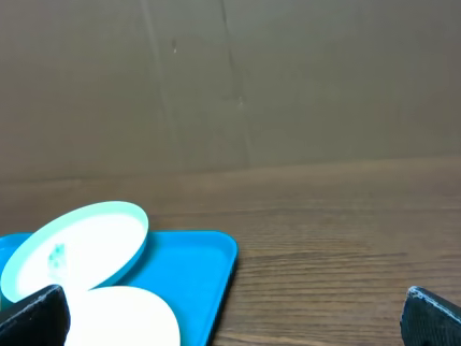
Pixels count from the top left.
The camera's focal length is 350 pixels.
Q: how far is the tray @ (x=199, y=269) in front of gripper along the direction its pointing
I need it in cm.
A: 25.3 centimeters
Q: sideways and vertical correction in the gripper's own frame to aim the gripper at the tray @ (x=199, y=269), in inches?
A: left: 1.6 inches; down: 7.7 inches
